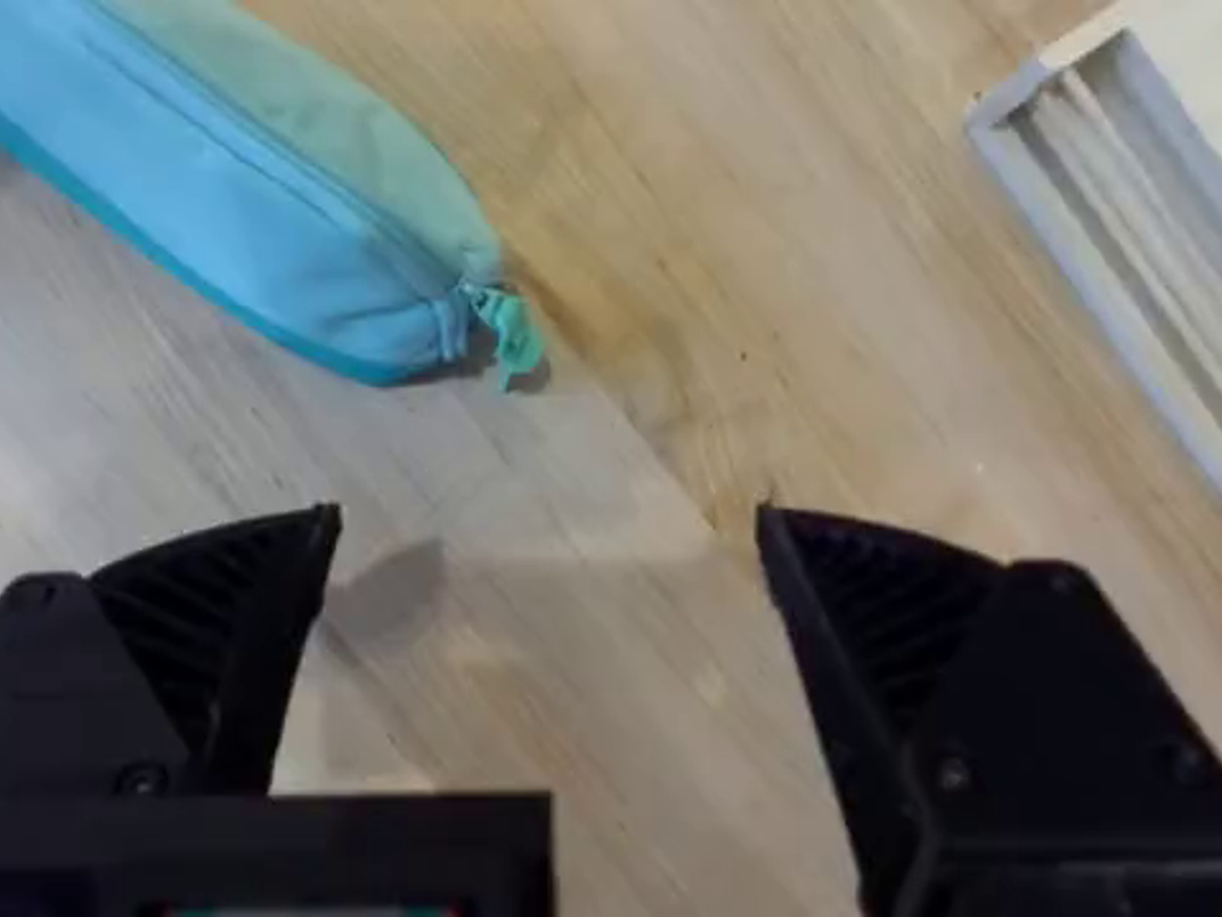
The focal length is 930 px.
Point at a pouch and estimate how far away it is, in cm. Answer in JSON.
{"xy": [227, 179], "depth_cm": 25.6}
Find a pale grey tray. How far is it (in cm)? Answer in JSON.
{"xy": [1179, 266], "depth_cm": 35.5}
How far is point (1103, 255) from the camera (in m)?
0.360
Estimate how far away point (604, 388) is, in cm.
34.9
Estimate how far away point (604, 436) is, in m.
0.347
